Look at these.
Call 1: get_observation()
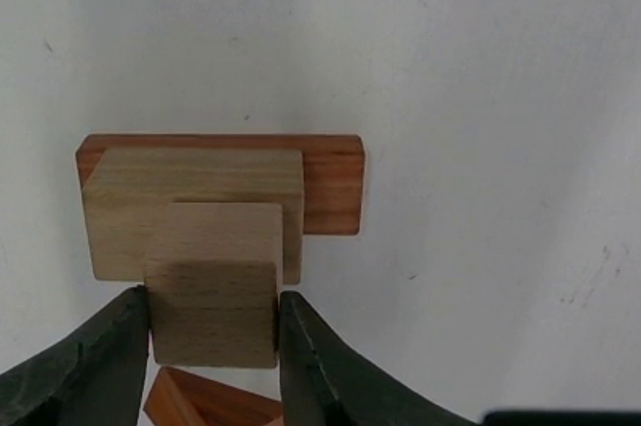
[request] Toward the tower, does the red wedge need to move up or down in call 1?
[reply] Up.
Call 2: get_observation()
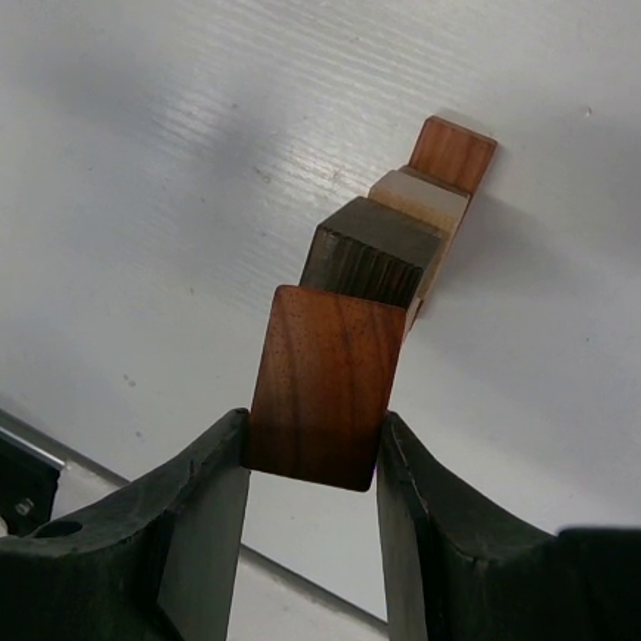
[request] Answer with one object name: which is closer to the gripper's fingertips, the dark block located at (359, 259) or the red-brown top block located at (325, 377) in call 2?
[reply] The red-brown top block.
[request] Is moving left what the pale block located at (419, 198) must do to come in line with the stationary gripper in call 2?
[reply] Yes.
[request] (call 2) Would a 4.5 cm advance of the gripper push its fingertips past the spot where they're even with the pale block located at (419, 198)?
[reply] No.
